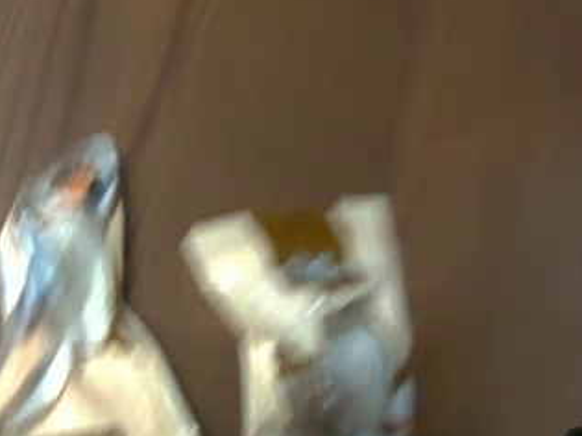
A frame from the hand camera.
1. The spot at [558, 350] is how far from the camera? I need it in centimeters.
50.4 cm
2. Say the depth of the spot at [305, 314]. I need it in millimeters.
369 mm
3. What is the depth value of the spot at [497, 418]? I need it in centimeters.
46.9 cm
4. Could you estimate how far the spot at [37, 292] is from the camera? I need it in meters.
0.297 m
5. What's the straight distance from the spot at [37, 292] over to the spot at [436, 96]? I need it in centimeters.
34.0 cm
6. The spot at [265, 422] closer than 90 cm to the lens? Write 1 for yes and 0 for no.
1
